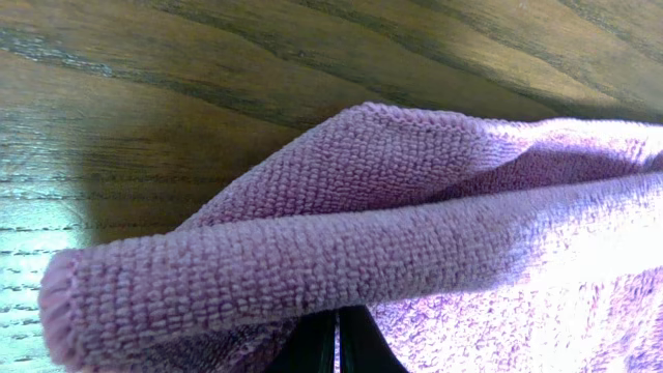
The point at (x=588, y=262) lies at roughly 109 mm from the camera.
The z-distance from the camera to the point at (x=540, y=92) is 110 mm.
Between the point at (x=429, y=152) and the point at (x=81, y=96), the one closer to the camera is the point at (x=81, y=96).
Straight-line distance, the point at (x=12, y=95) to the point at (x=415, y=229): 85 mm.
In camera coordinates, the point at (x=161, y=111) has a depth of 71 mm.
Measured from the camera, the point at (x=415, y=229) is 81 mm away.
